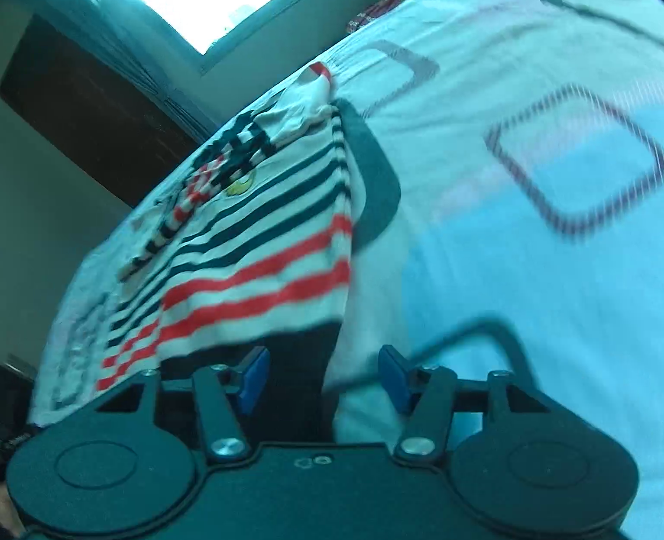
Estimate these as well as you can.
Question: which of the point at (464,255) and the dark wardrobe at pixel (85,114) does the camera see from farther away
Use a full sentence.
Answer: For the point at (464,255) versus the dark wardrobe at pixel (85,114), the deeper object is the dark wardrobe at pixel (85,114).

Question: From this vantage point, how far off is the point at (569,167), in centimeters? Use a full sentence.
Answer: The camera sees the point at (569,167) at a depth of 15.3 cm.

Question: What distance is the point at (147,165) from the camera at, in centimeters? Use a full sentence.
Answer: Seen from the camera, the point at (147,165) lies at a depth of 204.8 cm.

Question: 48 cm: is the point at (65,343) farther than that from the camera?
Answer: Yes.

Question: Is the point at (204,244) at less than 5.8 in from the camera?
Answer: No.

